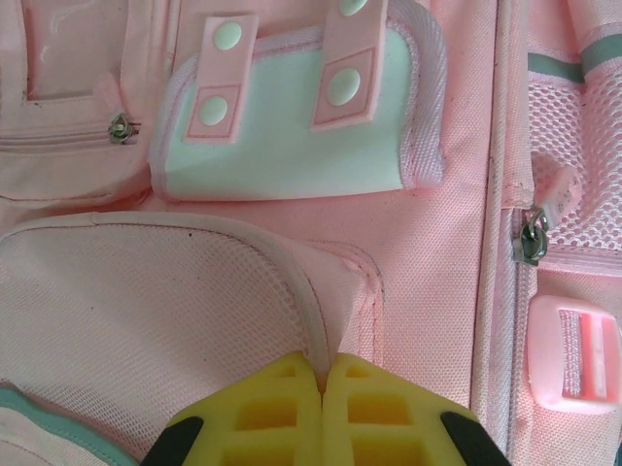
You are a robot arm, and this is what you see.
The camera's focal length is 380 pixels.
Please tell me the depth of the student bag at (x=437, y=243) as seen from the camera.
Maybe 120 mm.
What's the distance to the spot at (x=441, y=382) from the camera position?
114 mm or so.
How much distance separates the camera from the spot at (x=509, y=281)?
Roughly 120 mm from the viewpoint.
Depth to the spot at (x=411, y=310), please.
Somewhere near 118 mm.
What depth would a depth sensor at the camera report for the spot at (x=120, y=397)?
I'd estimate 112 mm.
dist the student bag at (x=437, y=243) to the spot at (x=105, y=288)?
I'd say 103 mm.
